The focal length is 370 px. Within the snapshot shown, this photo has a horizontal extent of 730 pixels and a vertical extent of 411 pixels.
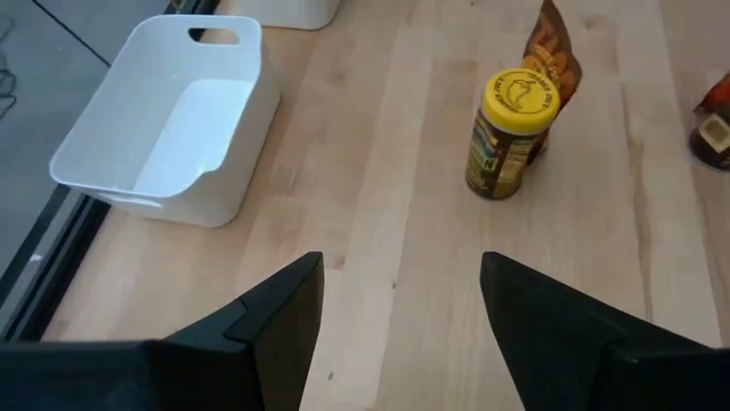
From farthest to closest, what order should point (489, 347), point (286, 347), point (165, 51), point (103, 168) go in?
point (165, 51), point (103, 168), point (489, 347), point (286, 347)

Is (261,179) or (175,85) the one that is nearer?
(261,179)

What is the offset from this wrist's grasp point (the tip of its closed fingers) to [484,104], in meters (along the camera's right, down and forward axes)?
(0.068, -0.089, 0.137)

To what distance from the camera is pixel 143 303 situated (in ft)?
1.072

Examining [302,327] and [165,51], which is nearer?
[302,327]

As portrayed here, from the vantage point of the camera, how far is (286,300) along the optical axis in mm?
73

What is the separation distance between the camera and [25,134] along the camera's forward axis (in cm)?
163.9

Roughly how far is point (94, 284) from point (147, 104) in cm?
18.7

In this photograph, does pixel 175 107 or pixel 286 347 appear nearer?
pixel 286 347

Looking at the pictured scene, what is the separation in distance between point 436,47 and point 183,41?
27.3cm

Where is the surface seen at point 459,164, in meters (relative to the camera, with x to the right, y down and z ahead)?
(0.085, -0.042, 0.347)

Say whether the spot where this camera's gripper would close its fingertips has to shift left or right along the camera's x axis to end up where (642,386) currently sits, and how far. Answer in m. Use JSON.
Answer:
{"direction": "right", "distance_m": 0.029}

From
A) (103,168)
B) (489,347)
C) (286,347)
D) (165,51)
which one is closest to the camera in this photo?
(286,347)

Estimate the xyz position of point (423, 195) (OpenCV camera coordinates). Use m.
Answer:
(0.051, -0.012, 0.338)

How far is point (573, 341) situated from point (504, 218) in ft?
0.873

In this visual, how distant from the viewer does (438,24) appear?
1.407 feet

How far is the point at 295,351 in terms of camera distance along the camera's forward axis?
78 millimetres

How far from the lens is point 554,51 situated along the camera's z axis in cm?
25.6

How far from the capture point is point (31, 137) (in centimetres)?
162.4

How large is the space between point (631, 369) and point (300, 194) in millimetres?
321

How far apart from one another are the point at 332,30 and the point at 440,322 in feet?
1.182

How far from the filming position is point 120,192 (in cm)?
28.8

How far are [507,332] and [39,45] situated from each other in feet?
8.769

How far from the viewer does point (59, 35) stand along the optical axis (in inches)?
75.70

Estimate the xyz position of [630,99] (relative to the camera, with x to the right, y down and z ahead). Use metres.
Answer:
(0.253, -0.106, 0.353)

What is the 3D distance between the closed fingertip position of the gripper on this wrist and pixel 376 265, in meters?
0.207

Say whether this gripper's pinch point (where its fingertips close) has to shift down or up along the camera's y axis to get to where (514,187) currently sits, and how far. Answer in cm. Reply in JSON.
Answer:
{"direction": "up", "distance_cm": 3.7}
